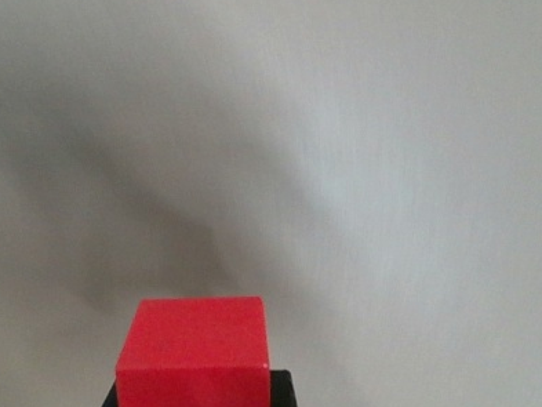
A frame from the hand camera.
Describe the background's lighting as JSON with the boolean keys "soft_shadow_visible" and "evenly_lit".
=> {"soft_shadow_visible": true, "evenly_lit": false}
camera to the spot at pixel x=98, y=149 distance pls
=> Around 207 millimeters.
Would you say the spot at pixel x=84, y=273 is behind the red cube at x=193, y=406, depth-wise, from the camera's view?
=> Yes.
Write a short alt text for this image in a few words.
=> Red block against a plain grey surface
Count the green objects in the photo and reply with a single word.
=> Zero
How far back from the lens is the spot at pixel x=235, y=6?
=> Around 202 millimeters.
